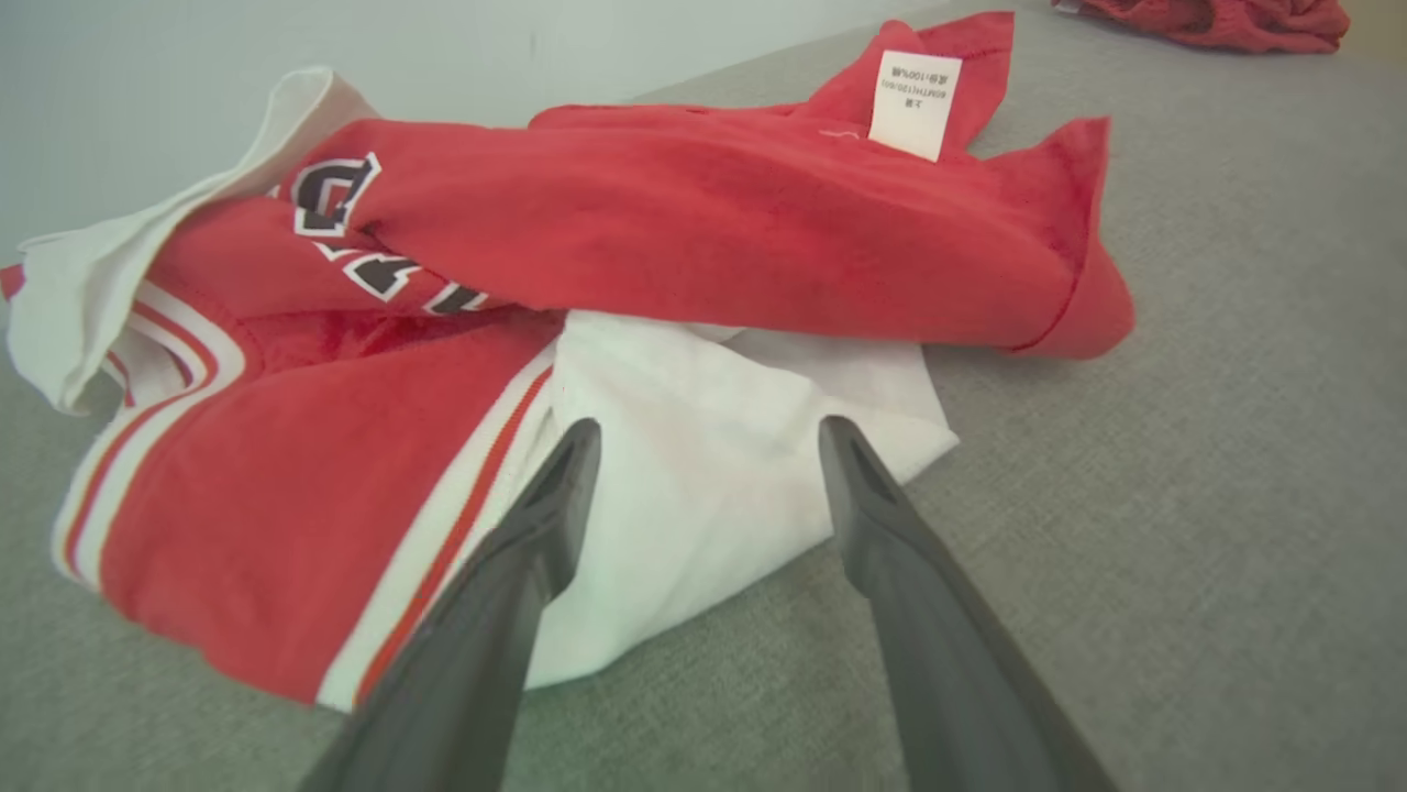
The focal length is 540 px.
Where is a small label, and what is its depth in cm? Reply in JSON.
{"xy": [916, 86], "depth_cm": 17.2}
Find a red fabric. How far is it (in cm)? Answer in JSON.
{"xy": [1218, 29], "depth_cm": 28.8}
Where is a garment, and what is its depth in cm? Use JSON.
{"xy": [662, 271], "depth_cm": 13.5}
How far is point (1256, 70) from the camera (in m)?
0.287
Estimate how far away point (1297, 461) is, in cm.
13.5
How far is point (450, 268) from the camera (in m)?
0.144
